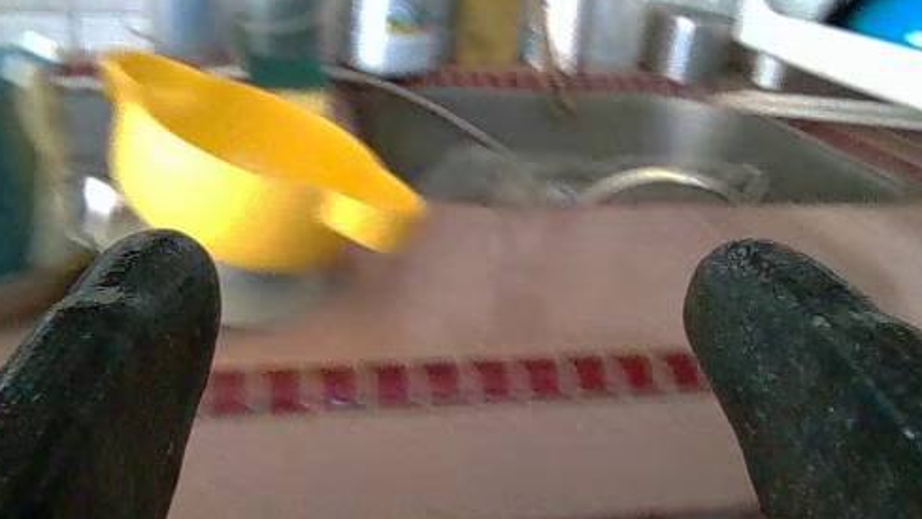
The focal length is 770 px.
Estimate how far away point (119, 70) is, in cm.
31.5
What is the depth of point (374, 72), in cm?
70.5
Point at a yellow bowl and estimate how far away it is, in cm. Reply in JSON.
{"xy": [217, 161], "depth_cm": 26.4}
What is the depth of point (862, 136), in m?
0.63
